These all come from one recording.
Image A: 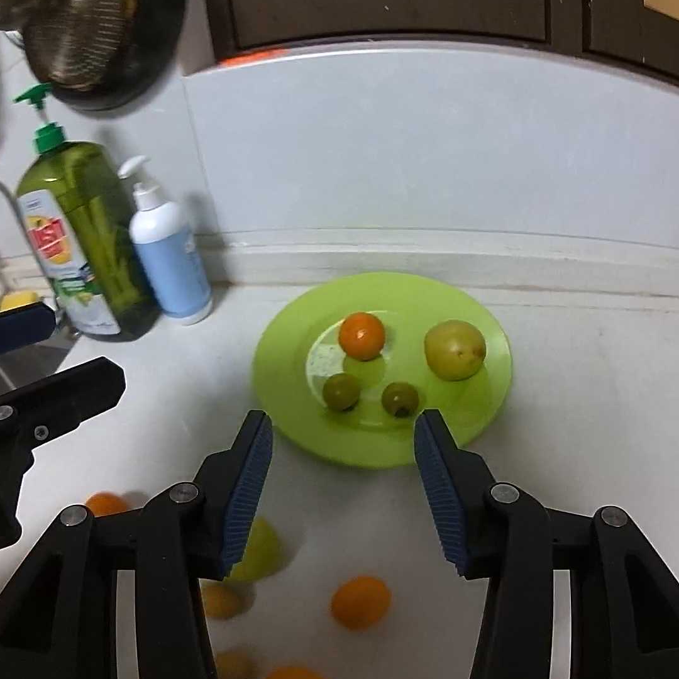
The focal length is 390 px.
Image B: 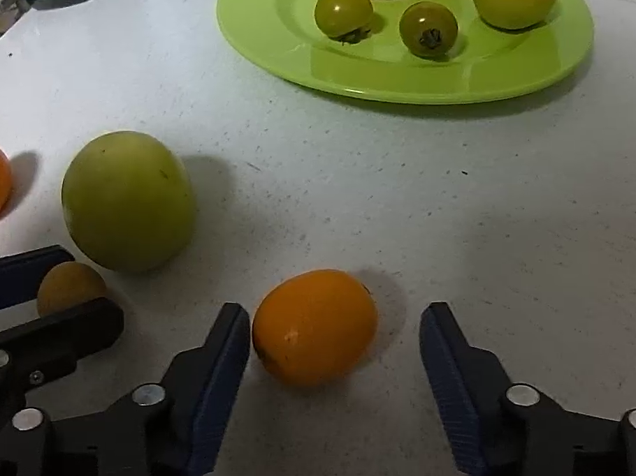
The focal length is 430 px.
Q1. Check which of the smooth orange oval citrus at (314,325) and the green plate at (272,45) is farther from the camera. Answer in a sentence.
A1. When the smooth orange oval citrus at (314,325) and the green plate at (272,45) are compared by camera distance, the farther is the green plate.

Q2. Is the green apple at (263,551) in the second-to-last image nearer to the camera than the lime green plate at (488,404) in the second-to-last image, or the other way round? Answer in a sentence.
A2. Between the green apple at (263,551) in the second-to-last image and the lime green plate at (488,404) in the second-to-last image, the nearer to the camera turns out to be the green apple.

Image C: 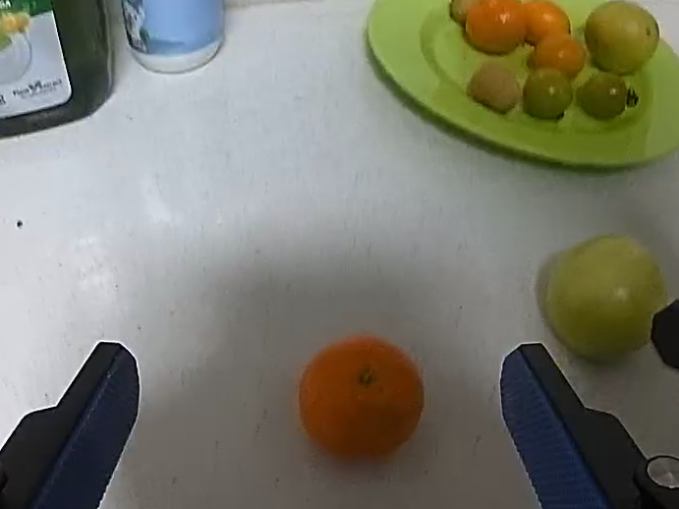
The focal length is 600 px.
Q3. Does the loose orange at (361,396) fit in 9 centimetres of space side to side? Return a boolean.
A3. True

